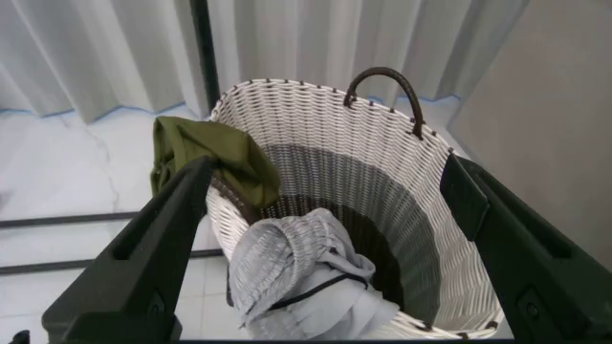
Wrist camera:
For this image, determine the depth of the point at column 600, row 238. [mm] That's 733 millimetres.
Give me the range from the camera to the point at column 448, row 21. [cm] Roughly 112.2 centimetres.
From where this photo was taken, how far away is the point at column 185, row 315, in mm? I'd say 692 millimetres.
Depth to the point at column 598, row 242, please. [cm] I'd say 73.7 centimetres.
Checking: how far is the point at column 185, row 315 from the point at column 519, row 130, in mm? Approximately 1063 millimetres.
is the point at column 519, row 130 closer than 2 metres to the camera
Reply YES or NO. YES.
